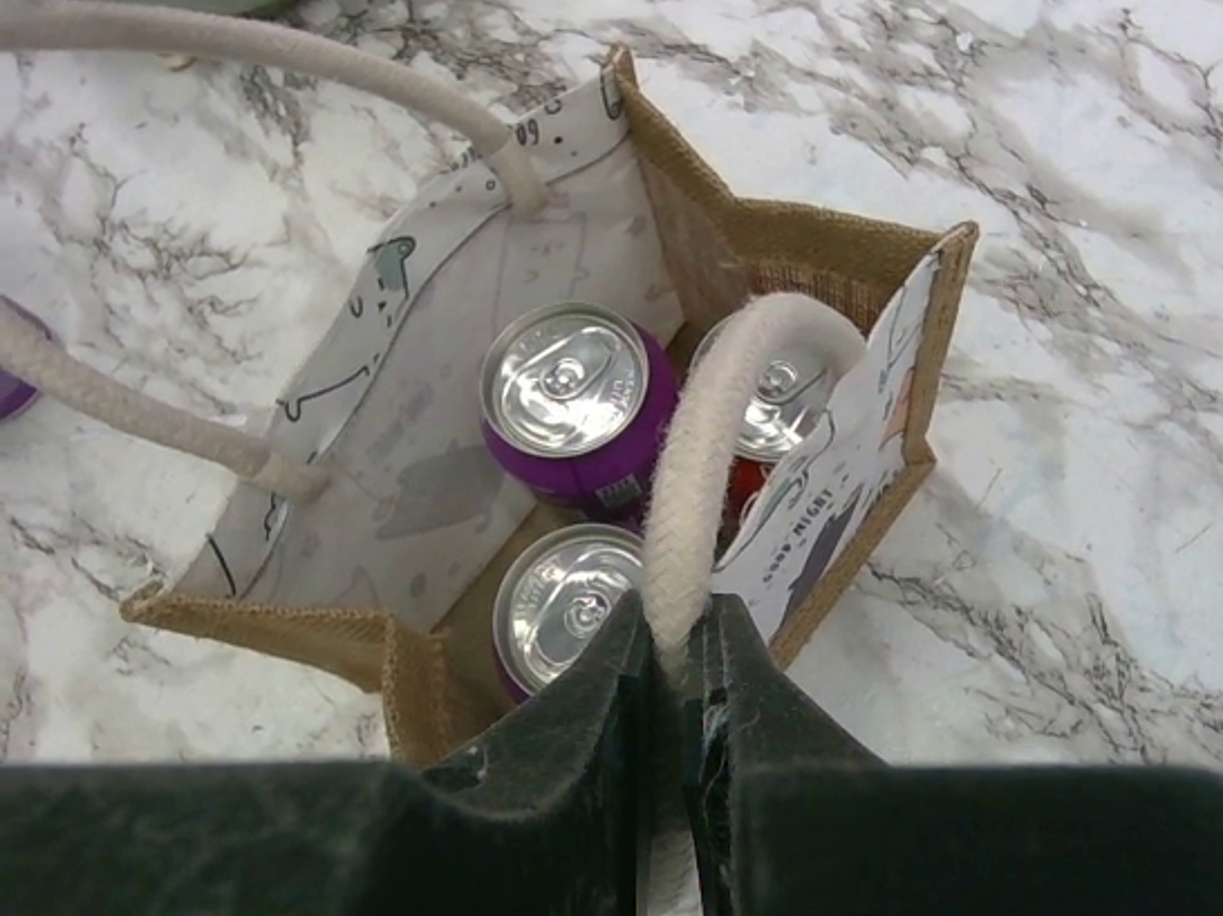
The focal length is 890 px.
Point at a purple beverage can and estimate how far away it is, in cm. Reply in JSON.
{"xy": [570, 578], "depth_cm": 25.6}
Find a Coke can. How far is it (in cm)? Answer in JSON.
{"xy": [798, 381], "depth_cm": 26.8}
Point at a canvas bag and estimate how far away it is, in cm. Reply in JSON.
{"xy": [370, 529], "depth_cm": 29.3}
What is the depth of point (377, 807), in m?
0.033
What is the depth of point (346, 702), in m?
0.368
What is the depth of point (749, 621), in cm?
12.7
